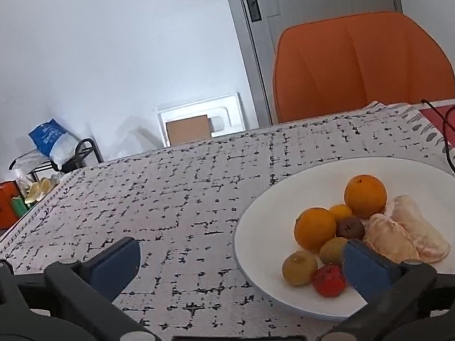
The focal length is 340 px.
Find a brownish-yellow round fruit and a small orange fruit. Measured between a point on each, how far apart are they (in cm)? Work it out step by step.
Brownish-yellow round fruit: at (299, 268), depth ≈ 24.6 cm
Small orange fruit: at (315, 226), depth ≈ 27.1 cm
Difference across the image ≈ 3.2 cm
Depth difference = 27.1 − 24.6 = 2.5 cm
Straight-line distance = √(difference across the image² + depth difference²) = √(3.2² + 2.5²) = 4.1 cm
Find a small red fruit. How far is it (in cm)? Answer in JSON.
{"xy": [330, 282], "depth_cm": 22.7}
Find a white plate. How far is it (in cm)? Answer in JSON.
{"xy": [264, 234], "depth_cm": 29.5}
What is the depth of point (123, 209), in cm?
44.9
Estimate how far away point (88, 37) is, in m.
1.730
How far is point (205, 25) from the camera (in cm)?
167.0
